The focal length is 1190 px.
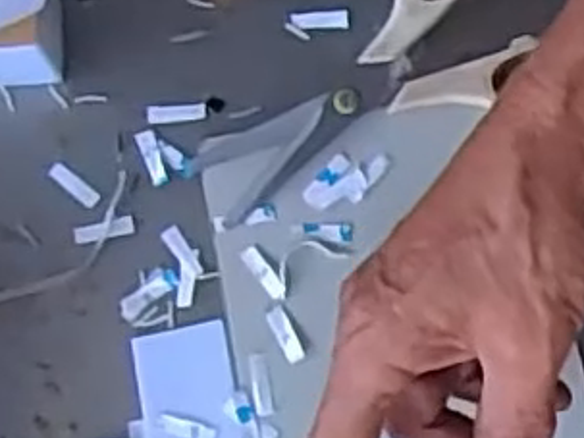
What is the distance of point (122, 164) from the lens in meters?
0.525

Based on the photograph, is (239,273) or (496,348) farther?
(239,273)

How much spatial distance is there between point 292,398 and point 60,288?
11.0 cm

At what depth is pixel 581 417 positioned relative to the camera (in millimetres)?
473

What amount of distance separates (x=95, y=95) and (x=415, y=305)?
0.775 ft

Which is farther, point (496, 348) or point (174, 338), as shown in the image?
point (174, 338)

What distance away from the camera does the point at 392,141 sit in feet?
1.665

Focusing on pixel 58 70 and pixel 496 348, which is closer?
pixel 496 348

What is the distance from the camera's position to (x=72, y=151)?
52.9cm

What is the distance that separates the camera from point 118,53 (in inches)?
21.16

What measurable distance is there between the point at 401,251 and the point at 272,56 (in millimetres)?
199

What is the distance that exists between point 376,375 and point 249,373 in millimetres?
144

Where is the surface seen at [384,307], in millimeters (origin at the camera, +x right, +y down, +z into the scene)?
(27, 26, 350)

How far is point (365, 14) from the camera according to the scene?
533 millimetres

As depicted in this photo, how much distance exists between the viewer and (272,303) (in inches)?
19.58

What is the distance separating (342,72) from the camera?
20.48 inches

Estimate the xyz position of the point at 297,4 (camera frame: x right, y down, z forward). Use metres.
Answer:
(0.003, -0.096, 0.536)

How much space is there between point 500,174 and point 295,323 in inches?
6.71

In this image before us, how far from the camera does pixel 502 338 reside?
0.344 metres

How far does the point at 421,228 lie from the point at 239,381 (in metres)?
0.162

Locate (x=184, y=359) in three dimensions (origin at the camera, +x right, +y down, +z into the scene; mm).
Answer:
(-44, 58, 499)
